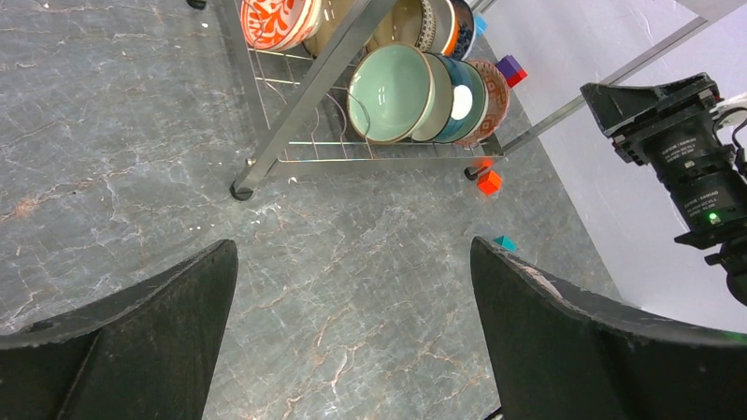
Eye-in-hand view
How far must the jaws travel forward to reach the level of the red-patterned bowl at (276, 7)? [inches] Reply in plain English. 14.9 in in the pointing direction.
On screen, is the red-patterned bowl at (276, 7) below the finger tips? No.
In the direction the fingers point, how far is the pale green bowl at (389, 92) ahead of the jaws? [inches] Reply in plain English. Estimated 13.3 in.
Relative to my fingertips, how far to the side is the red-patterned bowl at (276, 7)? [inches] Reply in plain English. My estimate is 3.4 in left.
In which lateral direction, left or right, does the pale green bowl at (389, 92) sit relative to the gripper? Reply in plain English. Right, as far as I can tell.
